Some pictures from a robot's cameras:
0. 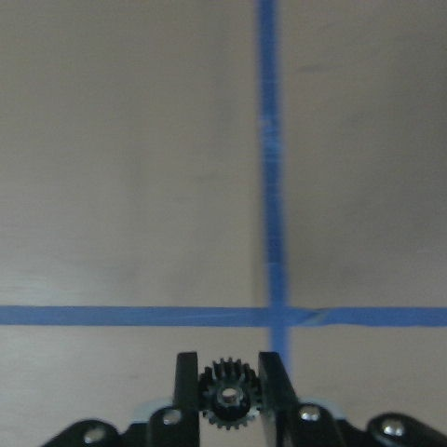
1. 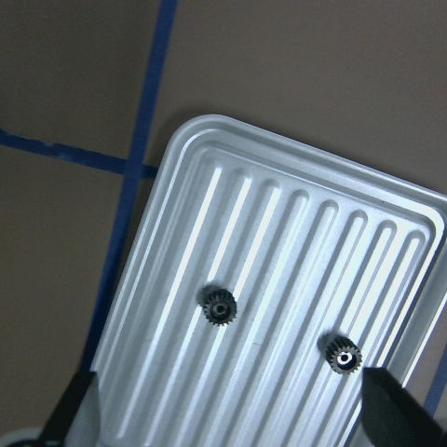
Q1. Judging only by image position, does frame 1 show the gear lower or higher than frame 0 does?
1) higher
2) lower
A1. 1

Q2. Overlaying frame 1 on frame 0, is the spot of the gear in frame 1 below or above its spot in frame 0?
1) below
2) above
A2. 2

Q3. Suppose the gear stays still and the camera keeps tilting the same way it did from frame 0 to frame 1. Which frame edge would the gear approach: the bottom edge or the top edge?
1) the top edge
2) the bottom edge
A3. 1

